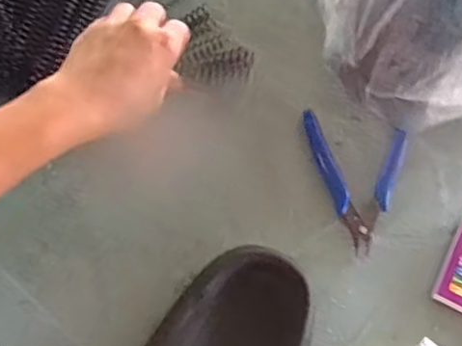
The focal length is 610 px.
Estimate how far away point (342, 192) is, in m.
0.46
